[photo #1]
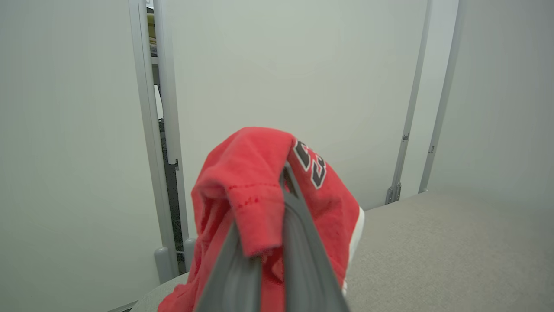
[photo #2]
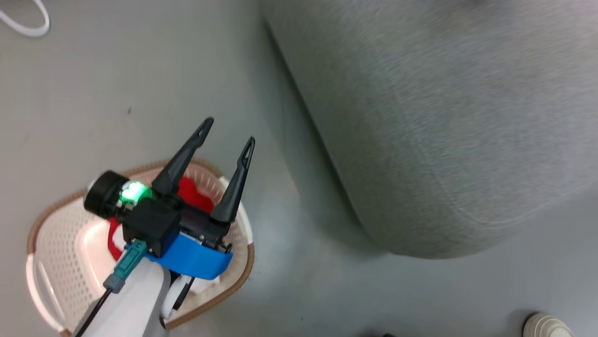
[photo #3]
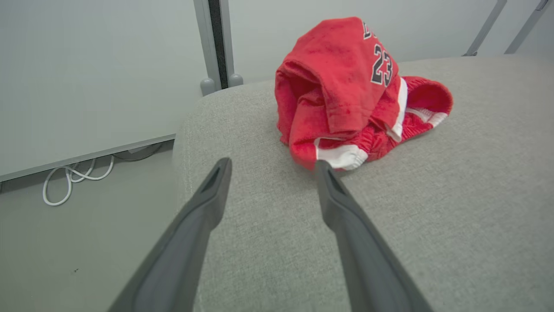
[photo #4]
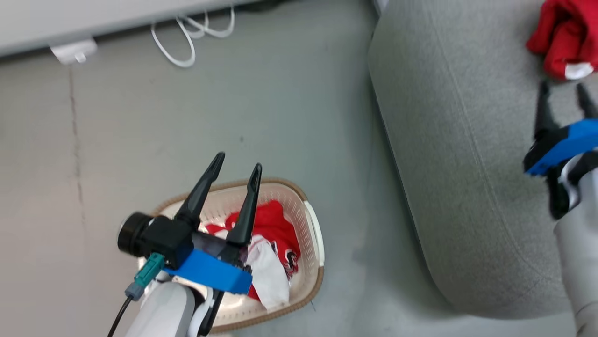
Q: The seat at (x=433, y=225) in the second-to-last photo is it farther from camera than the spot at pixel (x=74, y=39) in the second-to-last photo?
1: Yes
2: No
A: 2
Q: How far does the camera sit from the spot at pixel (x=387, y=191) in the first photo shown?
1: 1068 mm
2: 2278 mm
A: 1
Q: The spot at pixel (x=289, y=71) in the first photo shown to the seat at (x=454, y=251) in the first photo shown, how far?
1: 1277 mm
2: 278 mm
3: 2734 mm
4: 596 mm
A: 4
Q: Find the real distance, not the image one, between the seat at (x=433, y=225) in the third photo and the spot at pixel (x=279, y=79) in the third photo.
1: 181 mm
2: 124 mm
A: 1
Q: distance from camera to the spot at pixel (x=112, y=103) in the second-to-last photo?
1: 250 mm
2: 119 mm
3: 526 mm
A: 3
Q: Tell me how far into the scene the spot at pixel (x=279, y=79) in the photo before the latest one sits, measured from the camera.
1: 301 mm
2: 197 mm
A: 2
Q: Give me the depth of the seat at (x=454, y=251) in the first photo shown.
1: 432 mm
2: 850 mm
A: 1
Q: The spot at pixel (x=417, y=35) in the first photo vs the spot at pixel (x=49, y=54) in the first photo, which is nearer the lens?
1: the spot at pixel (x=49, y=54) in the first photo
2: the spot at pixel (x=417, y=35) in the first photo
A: 1
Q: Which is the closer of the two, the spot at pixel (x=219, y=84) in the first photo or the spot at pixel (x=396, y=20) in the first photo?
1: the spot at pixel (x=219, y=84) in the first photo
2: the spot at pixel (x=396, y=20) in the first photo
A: 1
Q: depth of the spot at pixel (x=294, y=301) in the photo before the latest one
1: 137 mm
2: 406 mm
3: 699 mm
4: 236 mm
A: 1
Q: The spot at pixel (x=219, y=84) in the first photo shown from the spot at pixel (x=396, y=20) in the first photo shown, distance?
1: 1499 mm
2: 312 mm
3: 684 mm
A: 3
